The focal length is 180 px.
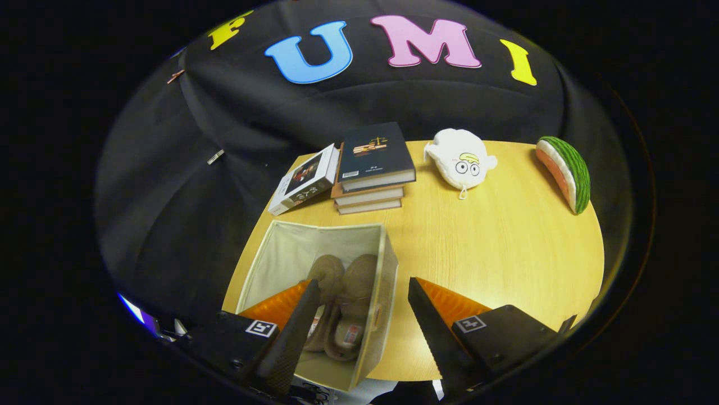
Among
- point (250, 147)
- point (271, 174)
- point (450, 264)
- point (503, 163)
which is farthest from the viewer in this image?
point (271, 174)

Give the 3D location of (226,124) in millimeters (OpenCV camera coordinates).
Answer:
(-680, -482, 617)

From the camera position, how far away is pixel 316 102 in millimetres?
588

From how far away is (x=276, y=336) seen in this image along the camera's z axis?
62 mm

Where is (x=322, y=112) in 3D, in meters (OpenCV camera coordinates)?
(-0.169, -0.442, 0.629)

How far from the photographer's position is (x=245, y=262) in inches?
18.48

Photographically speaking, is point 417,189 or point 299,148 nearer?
point 417,189

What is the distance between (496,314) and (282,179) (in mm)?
692

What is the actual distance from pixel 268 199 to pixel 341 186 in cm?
66.9

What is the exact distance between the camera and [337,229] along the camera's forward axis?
0.25 m

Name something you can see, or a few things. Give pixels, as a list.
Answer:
- storage box (387, 264)

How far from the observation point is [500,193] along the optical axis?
1.267 feet

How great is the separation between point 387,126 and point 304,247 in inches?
18.46

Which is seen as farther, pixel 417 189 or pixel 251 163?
pixel 251 163

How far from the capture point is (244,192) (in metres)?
0.85

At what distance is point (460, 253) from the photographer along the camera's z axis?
332mm

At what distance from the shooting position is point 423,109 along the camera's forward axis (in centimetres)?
57.0

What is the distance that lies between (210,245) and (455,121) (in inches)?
49.49
